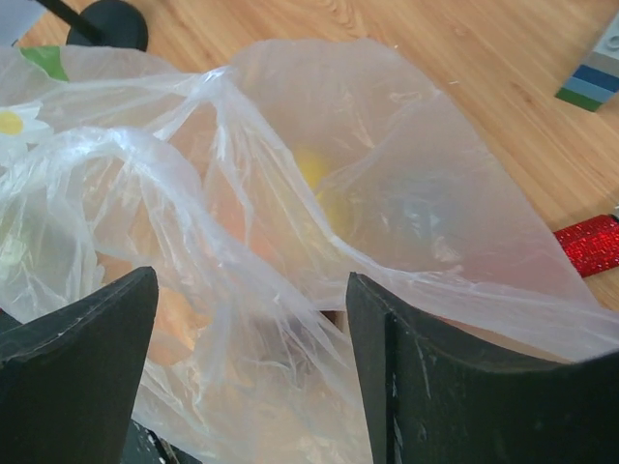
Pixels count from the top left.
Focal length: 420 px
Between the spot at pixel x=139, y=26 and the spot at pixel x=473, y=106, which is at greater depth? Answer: the spot at pixel x=139, y=26
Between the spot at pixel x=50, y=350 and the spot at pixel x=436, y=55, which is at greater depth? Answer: the spot at pixel x=436, y=55
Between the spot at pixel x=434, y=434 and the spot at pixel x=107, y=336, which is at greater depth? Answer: the spot at pixel x=107, y=336
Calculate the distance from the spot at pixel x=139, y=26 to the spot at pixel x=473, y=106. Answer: 36.8 centimeters
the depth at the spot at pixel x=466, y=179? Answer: 36.2 centimeters
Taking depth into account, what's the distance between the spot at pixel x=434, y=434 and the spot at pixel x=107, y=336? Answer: 7.9 centimeters
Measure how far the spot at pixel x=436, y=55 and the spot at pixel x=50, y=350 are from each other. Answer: 40.2 centimeters
